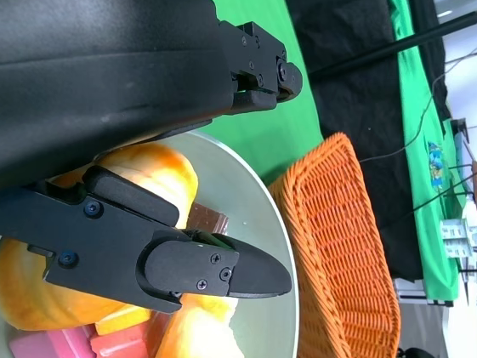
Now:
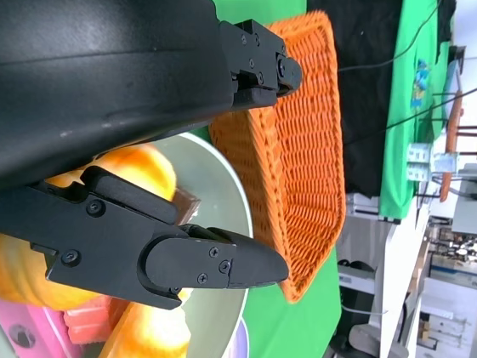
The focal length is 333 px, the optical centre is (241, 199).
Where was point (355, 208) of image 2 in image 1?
[400, 294]
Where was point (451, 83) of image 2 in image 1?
[462, 154]
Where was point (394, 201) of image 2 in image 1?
[440, 283]
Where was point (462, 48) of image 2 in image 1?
[463, 120]
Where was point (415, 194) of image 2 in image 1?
[459, 270]
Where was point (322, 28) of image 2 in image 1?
[343, 145]
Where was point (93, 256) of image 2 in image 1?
on the gripper
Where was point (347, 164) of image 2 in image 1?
hidden
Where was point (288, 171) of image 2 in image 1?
[332, 277]
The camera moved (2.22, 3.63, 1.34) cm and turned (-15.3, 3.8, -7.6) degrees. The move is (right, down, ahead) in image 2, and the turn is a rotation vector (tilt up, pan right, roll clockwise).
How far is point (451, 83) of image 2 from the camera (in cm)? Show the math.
Same point in image 1: (462, 154)
Lens distortion: small
Corrected for the turn = (462, 154) rotated by (15.3, -3.8, 7.6) degrees = (454, 92)
Parallax in y = 92 - 83 = 9 px, too small to triangulate
Depth by eye: about 138.1 cm
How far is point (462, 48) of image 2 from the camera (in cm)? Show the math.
Same point in image 1: (463, 120)
Lens distortion: too large to triangulate
Depth by eye: about 144.5 cm
